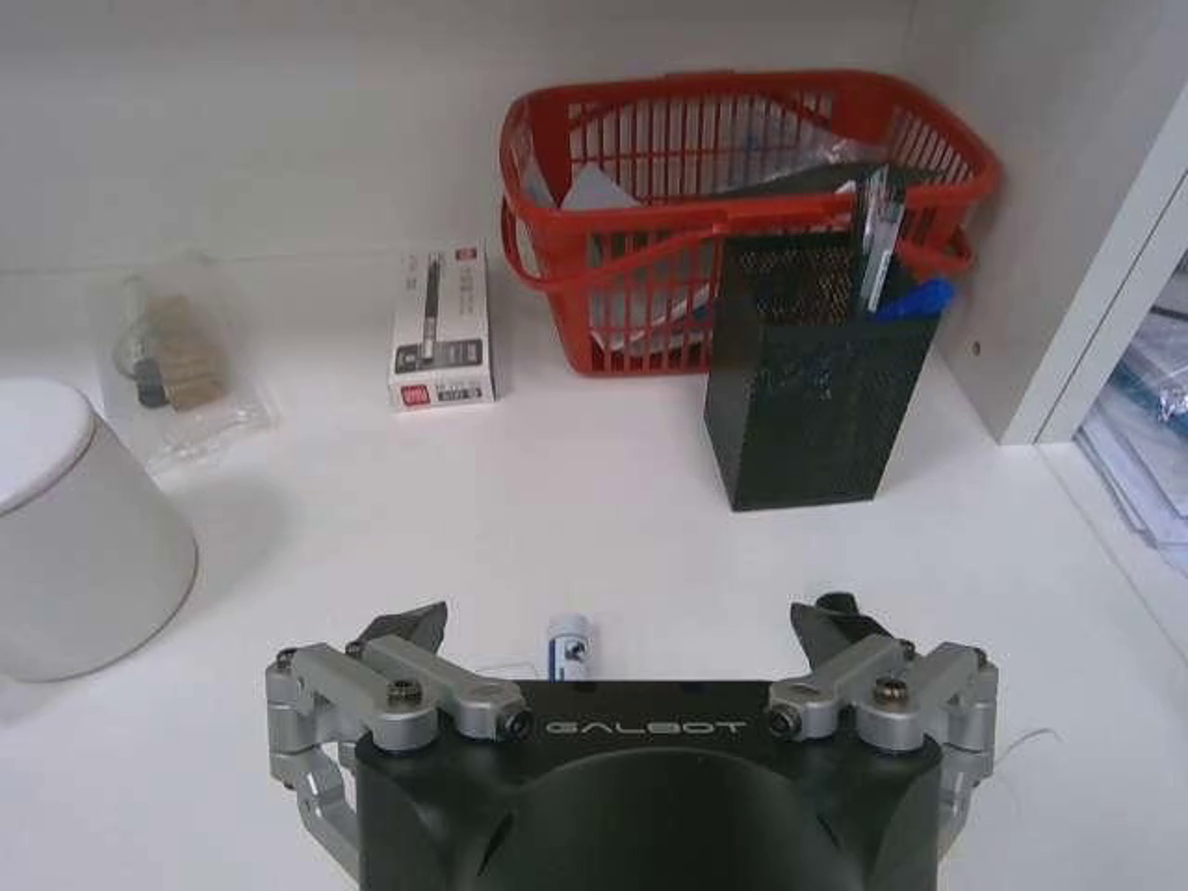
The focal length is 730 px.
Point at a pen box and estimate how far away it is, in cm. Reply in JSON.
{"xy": [442, 333], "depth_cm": 42.8}
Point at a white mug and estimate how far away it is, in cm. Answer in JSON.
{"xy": [75, 529], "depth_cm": 27.1}
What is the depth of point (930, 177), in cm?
39.7
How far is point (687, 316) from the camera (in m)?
0.392
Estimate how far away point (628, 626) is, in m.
0.314
